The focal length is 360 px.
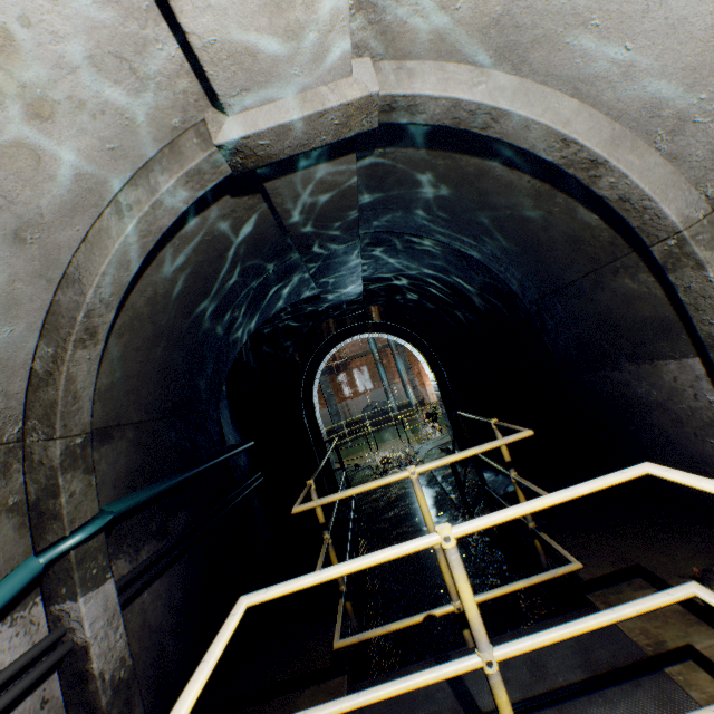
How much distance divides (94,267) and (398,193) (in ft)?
9.43

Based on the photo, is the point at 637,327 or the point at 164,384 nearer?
the point at 637,327

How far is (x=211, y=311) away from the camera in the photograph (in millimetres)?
4129

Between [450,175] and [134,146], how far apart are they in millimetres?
2559

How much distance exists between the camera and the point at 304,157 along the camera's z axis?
2.79m

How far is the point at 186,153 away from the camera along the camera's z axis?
224cm

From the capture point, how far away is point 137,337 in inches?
121

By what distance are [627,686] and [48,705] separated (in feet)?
10.1

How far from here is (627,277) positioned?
2934 mm

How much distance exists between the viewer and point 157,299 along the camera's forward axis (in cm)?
315

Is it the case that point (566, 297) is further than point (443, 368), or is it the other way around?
point (443, 368)

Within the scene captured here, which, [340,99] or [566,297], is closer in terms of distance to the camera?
[340,99]

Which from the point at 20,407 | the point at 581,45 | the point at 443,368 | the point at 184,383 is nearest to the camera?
the point at 581,45

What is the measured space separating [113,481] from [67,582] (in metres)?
0.84

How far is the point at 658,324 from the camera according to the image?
2.85m

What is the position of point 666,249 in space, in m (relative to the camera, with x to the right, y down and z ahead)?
(1.97, -0.68, 2.27)

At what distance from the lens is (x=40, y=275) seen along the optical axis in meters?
2.07

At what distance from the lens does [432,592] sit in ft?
15.7

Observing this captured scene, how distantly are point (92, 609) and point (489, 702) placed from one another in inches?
92.8

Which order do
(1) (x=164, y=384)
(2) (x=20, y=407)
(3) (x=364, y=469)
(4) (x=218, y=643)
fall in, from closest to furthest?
(4) (x=218, y=643)
(2) (x=20, y=407)
(1) (x=164, y=384)
(3) (x=364, y=469)

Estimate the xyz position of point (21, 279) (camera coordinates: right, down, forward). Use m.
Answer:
(-1.86, -0.43, 1.98)

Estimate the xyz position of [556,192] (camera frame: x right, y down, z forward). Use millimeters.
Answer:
(1633, -1350, 2928)

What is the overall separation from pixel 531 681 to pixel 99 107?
3.94 metres
